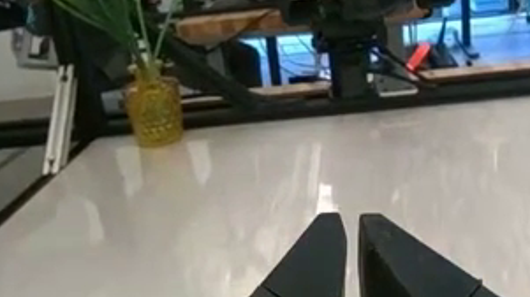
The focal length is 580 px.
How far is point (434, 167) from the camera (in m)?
0.57
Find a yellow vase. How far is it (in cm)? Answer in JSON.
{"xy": [152, 109], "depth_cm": 71.3}
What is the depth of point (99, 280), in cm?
44.8
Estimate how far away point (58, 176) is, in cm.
67.7
